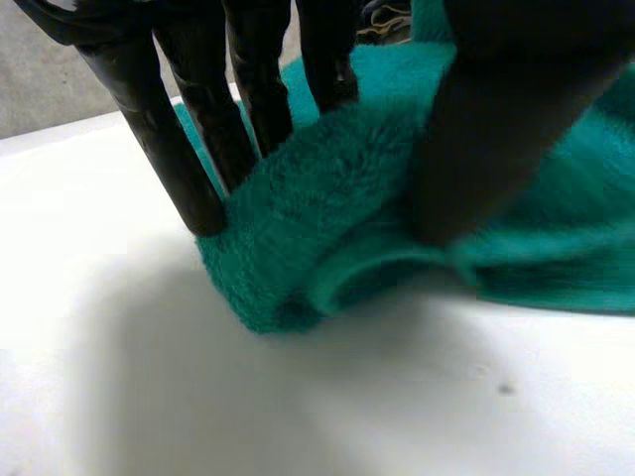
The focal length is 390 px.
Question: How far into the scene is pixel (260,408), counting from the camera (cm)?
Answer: Depth: 17.1 cm.

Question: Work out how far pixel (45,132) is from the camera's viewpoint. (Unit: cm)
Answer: The depth is 54.1 cm.

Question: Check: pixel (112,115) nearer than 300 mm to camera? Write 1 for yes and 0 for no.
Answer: 0

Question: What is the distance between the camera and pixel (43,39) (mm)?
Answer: Around 540 mm.

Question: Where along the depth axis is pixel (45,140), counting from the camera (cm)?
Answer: Looks like 48.6 cm.

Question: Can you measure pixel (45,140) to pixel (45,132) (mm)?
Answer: Best guess: 72 mm.

